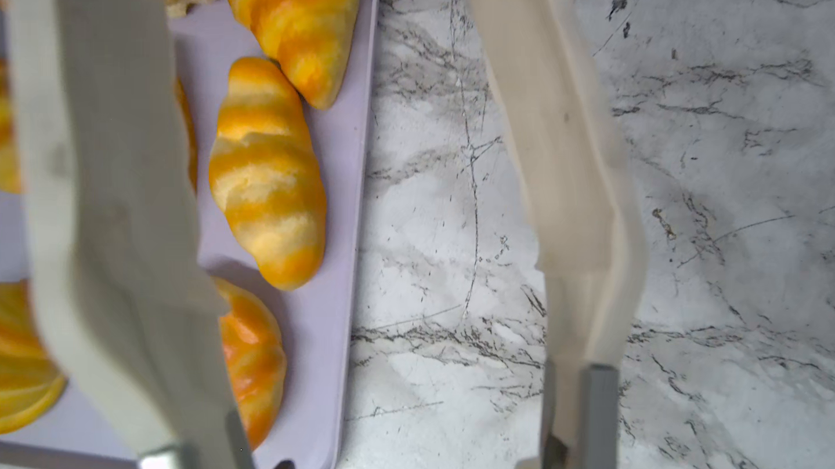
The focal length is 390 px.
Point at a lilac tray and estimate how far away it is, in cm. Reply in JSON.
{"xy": [69, 443], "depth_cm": 25.1}
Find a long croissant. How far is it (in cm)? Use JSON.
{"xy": [263, 172], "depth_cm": 21.1}
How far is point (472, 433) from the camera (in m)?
0.23
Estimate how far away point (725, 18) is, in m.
0.23
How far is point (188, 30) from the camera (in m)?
0.26
